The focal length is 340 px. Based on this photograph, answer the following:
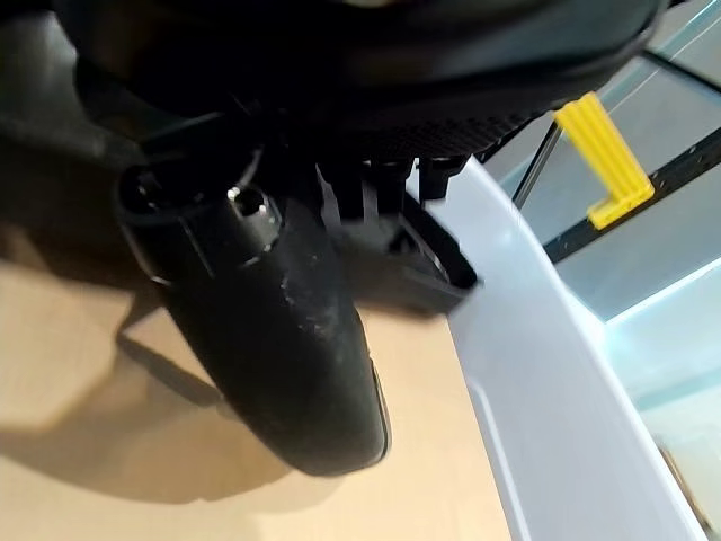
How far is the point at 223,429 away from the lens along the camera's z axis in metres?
0.11

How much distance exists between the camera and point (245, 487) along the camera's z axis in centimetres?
10.3

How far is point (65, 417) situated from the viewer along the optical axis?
0.09m

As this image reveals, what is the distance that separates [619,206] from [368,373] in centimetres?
66.8

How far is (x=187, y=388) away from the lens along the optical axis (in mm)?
110

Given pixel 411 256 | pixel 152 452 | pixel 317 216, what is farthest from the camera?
pixel 411 256

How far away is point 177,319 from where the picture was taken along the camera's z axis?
2.36 inches

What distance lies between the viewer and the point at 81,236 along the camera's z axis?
10.8 cm

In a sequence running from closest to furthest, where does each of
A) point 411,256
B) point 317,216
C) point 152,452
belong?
point 317,216 → point 152,452 → point 411,256

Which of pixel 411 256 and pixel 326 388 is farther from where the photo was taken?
pixel 411 256

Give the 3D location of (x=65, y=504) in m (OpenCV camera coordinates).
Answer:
(-0.069, 0.053, 0.078)

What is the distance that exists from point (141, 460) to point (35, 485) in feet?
0.07

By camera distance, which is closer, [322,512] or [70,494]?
[70,494]

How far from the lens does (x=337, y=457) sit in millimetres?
91

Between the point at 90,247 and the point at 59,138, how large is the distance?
35 millimetres

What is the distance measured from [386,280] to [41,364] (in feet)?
0.45

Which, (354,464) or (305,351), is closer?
(305,351)

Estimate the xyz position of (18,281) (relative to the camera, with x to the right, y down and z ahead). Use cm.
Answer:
(-10.0, 0.0, 9.8)

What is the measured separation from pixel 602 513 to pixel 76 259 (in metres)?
0.23

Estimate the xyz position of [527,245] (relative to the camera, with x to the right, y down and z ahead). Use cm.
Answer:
(12.9, -2.8, 26.2)

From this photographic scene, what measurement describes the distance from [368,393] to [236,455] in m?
0.05

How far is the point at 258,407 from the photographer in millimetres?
74

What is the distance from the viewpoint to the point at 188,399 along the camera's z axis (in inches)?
4.26
